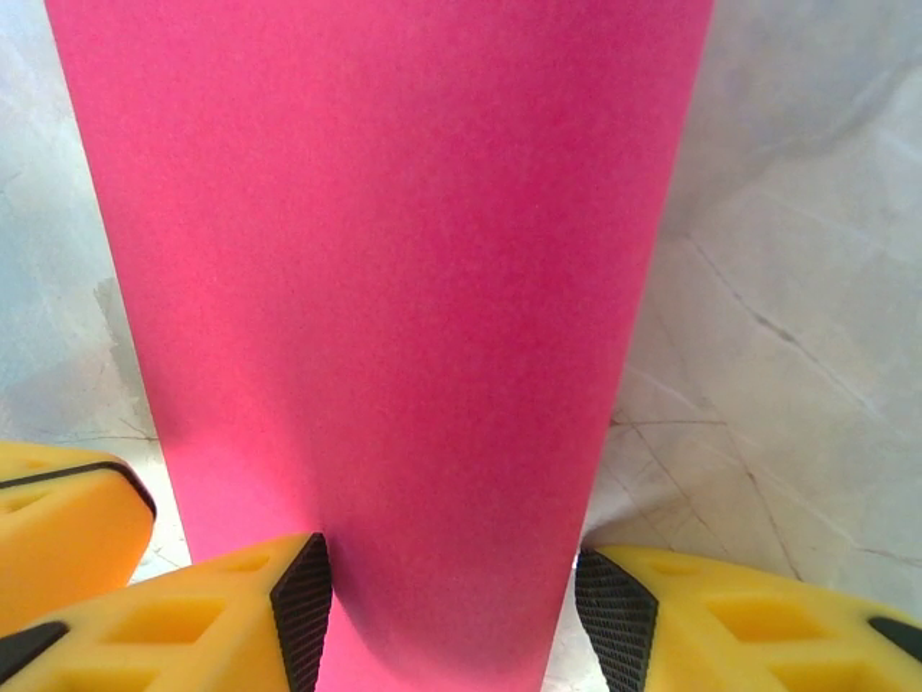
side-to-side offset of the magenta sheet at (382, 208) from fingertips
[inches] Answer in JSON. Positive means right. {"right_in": -0.4}
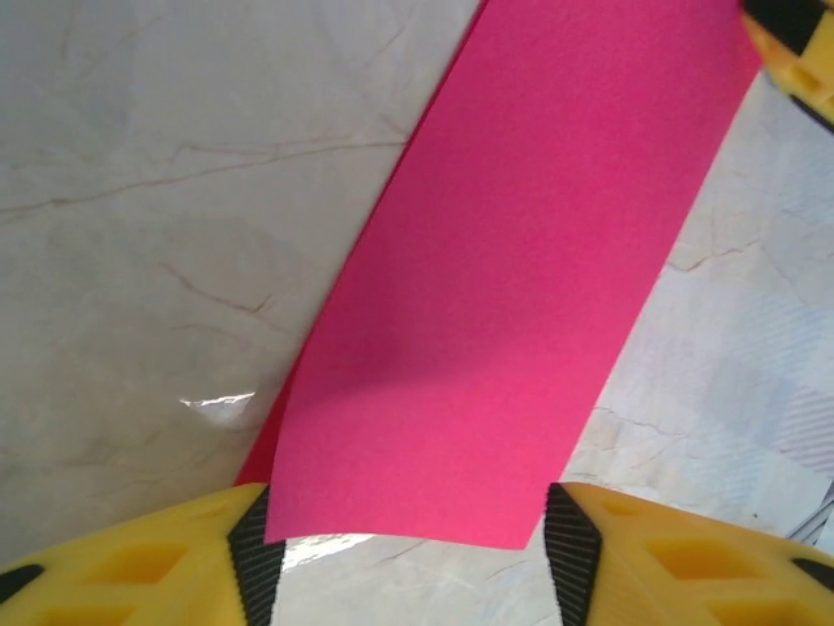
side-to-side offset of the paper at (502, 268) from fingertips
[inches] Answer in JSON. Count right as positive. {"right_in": 0.8}
